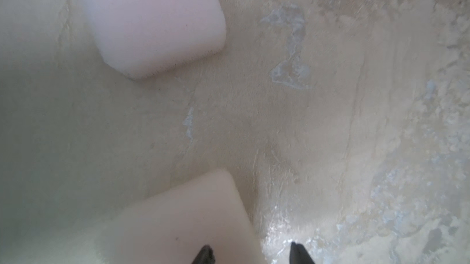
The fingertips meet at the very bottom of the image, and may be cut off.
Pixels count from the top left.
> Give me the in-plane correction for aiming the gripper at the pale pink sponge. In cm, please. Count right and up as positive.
-4.9, +9.5
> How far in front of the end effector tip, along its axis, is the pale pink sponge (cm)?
5.2
